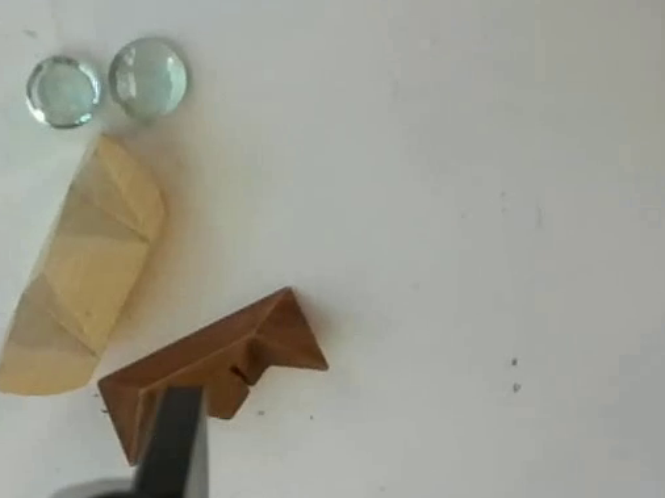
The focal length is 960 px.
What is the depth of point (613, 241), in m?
0.296
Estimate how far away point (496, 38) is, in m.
0.269
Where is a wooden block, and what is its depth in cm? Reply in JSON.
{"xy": [109, 224], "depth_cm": 24.7}
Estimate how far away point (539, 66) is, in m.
0.273
